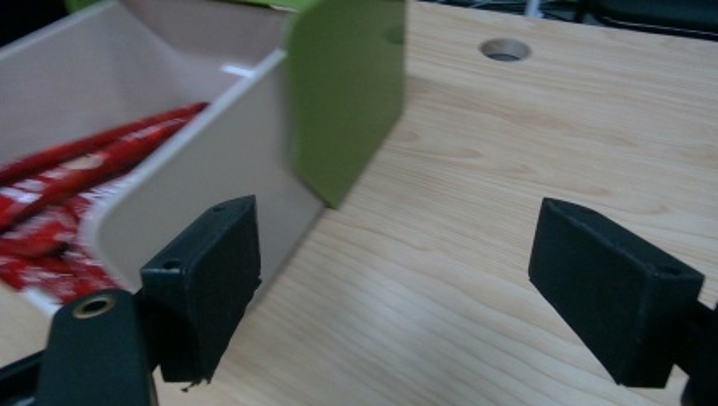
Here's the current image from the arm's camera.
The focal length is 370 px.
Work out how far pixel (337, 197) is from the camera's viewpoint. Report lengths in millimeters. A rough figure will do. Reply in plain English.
Pixel (337, 197) is at a depth of 239 millimetres.
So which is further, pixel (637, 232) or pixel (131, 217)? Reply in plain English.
In this photo, of pixel (637, 232) and pixel (131, 217), the more distant one is pixel (637, 232).
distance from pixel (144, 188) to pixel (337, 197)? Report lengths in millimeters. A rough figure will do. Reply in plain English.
Pixel (144, 188) and pixel (337, 197) are 136 millimetres apart.
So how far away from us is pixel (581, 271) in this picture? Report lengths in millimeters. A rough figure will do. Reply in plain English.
The estimated depth of pixel (581, 271) from the camera is 78 millimetres.
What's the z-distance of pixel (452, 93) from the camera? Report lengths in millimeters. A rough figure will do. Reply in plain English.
The distance between the camera and pixel (452, 93) comes out to 328 millimetres.
